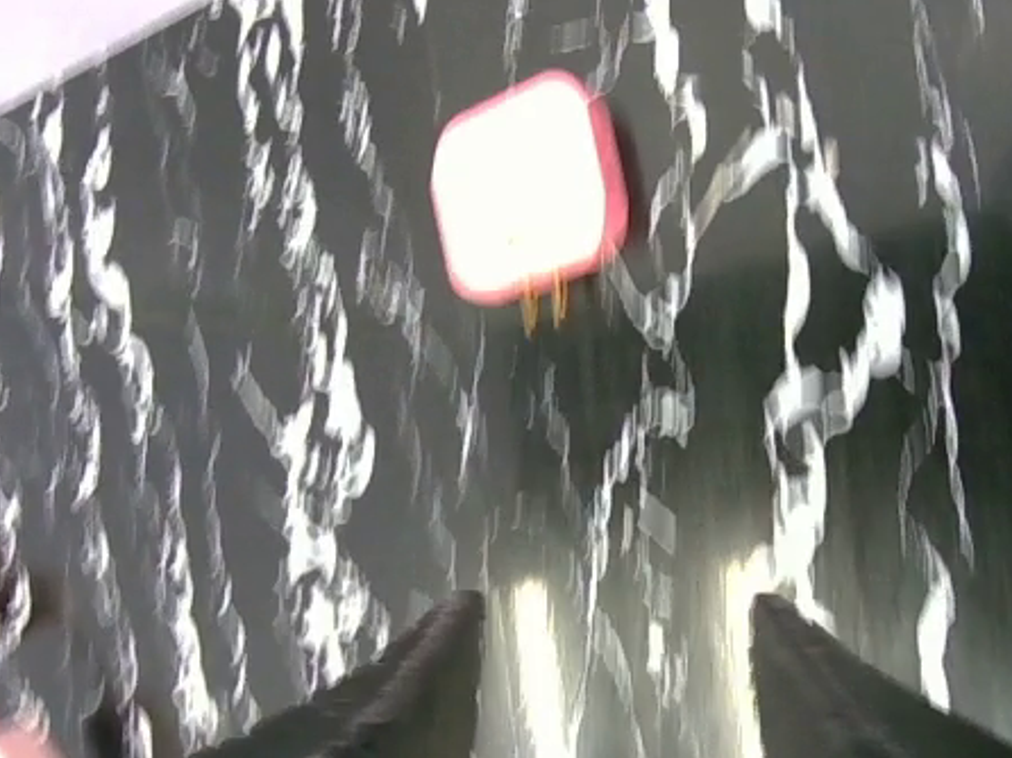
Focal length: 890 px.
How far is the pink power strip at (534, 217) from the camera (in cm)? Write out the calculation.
True size ≈ 6.4 cm
Opposite edges: (507, 92), (549, 287)
Size in the image = √((549 - 507)² + (287 - 92)²) = 199 px
Depth = focal length × true size / size in the image = 890 × 6.4 / 199 = 28.6 cm
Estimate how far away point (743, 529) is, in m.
0.29
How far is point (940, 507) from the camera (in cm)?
25.6
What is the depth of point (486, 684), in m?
0.34
